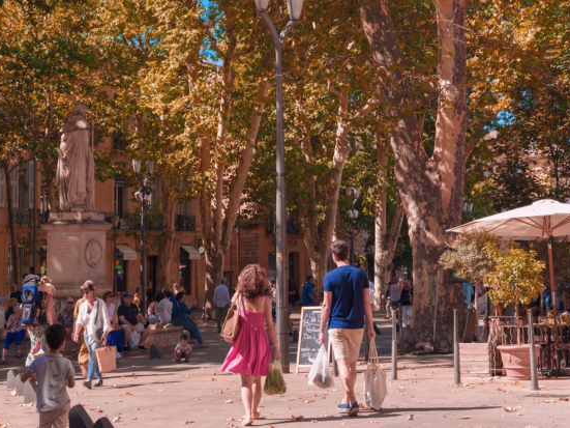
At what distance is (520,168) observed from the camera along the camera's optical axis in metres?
33.4

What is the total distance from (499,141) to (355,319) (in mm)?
24912

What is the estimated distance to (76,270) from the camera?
61.1 ft

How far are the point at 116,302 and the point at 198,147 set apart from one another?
23.7ft

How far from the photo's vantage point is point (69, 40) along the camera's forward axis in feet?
93.6

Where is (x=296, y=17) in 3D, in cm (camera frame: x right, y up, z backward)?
(19, 333, -1440)

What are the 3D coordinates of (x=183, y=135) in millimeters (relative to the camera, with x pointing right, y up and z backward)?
(-3157, 2448, -26452)

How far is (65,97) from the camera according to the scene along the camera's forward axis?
3217 cm

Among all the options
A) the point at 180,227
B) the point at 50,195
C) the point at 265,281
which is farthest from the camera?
the point at 180,227

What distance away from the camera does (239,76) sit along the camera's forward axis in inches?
1073

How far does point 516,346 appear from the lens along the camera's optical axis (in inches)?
476

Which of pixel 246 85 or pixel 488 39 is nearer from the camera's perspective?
pixel 488 39

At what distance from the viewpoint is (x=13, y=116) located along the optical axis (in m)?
30.9

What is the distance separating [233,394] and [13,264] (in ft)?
83.0

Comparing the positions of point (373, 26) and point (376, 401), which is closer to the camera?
point (376, 401)

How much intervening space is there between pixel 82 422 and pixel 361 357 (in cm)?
1300

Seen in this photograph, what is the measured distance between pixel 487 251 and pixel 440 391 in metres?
2.92

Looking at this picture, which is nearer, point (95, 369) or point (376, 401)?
point (376, 401)

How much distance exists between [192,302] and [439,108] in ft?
111

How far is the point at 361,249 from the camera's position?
226 feet

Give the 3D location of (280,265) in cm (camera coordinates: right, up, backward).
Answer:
(-7, -85, -1398)

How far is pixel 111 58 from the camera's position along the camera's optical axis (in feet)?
104

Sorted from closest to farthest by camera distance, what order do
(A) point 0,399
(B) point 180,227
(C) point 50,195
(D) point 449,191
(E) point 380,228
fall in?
(A) point 0,399 < (D) point 449,191 < (C) point 50,195 < (E) point 380,228 < (B) point 180,227
